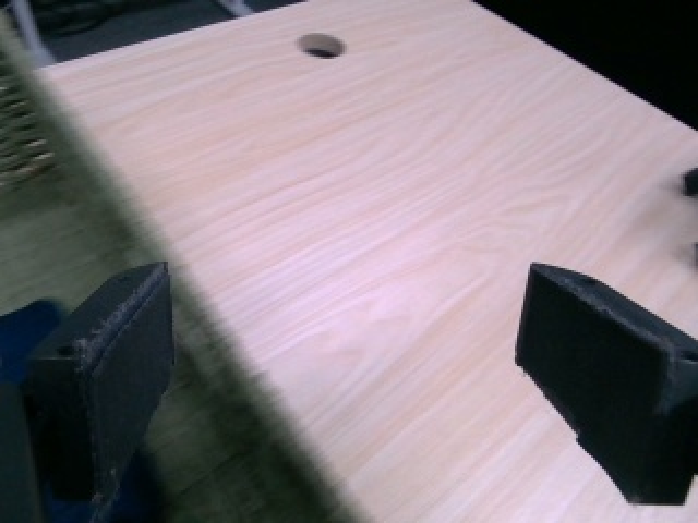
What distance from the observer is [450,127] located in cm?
44.1

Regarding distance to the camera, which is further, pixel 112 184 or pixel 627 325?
pixel 112 184

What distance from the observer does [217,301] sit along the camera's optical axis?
0.29 meters

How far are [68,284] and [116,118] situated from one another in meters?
0.17

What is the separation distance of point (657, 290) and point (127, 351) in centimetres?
39.3

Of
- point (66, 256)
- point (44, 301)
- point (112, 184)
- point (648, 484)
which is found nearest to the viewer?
point (648, 484)

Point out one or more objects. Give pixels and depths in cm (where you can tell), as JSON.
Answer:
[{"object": "basket wall", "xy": [114, 219]}, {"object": "bare worktop", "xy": [411, 219], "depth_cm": 36.0}]

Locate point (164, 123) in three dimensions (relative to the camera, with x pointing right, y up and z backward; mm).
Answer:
(-150, 113, -373)

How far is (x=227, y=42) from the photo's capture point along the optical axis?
463 mm

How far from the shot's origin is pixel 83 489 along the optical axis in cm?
6.3

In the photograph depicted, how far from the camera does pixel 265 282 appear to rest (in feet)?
0.99

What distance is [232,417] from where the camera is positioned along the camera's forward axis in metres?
0.19

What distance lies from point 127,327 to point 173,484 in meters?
0.19

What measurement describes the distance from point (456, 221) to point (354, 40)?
26.1cm

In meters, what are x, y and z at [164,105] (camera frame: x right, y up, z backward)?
(-0.156, 0.132, -0.387)

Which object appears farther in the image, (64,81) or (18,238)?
(64,81)

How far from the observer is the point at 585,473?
0.886ft

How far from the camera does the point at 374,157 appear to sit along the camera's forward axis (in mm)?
395
